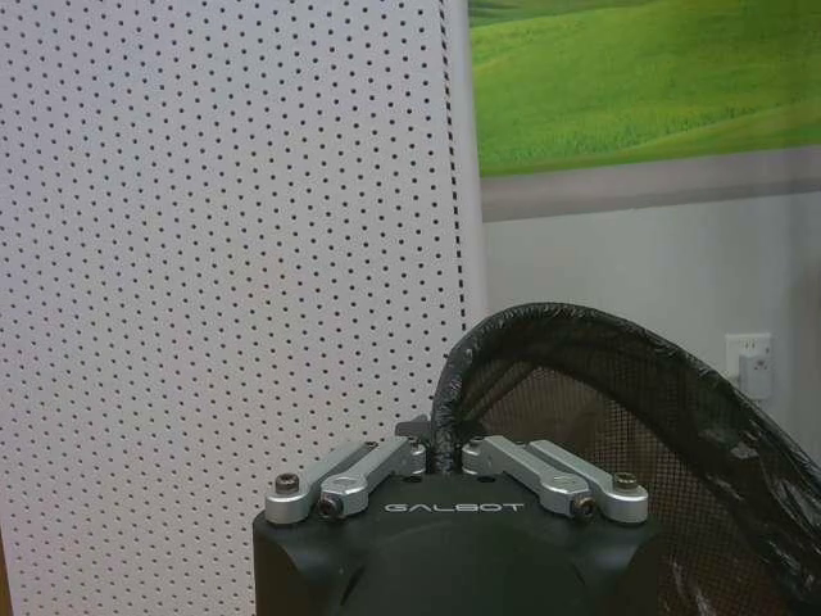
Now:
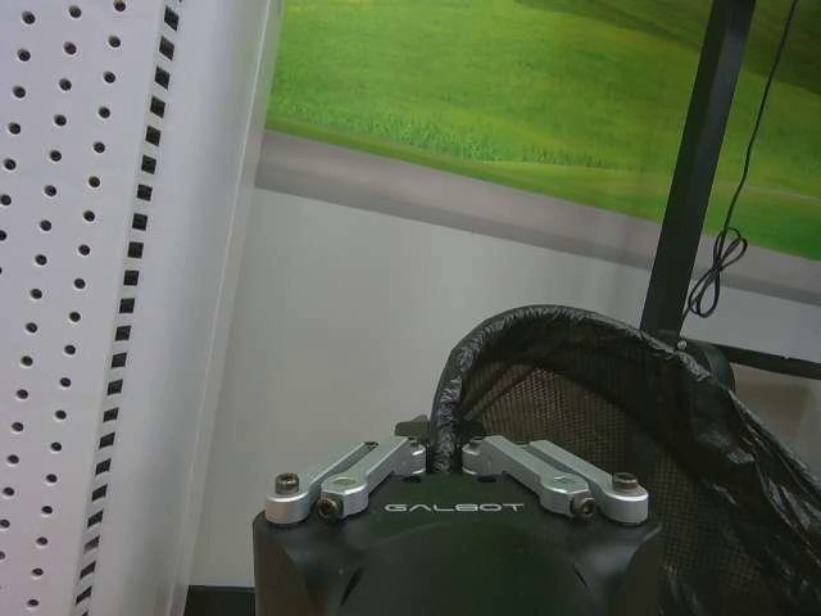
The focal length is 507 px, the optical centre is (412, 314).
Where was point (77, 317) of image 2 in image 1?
[444, 323]
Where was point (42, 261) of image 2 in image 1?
[423, 299]
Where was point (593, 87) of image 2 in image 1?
[718, 48]
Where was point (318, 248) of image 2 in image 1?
[513, 256]
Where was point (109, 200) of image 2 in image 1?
[448, 262]
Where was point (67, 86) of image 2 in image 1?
[416, 213]
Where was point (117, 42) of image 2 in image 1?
[434, 185]
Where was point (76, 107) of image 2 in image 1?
[425, 222]
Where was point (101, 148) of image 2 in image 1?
[437, 237]
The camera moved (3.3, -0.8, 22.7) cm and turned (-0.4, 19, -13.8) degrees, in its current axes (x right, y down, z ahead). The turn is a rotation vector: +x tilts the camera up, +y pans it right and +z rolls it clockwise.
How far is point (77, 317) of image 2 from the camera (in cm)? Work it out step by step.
Same point in image 1: (444, 323)
Lens distortion: small
With the camera's turn undone = (444, 323) rotated by (0.4, -19, 13.8) degrees = (271, 307)
Disparity in x = 271 − 77 = 194 px
Pixels from centre = 271 − 412 = -141 px
Depth = (focal length × move right − pixels from centre × move ahead) / disparity = (507 × 3.3 − (-141) × 22.7) / 194 = (1673.1 − (-3200.7)) / 194 = 4873.8 / 194 = 25.1 cm
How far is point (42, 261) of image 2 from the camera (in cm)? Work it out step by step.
Same point in image 1: (423, 299)
Lens distortion: small
With the camera's turn undone = (423, 299) rotated by (0.4, -19, 13.8) degrees = (255, 277)
Disparity in x = 255 − 42 = 213 px
Pixels from centre = 255 − 412 = -157 px
Depth = (focal length × move right − pixels from centre × move ahead) / disparity = (507 × 3.3 − (-157) × 22.7) / 213 = (1673.1 − (-3563.9)) / 213 = 5237 / 213 = 24.6 cm
